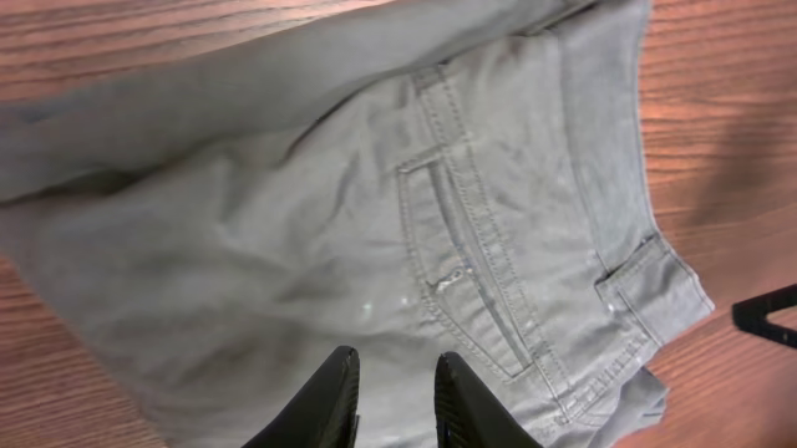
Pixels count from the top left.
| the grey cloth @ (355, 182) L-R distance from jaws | 0.02 m to the left |
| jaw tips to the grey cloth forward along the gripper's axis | 0.11 m |
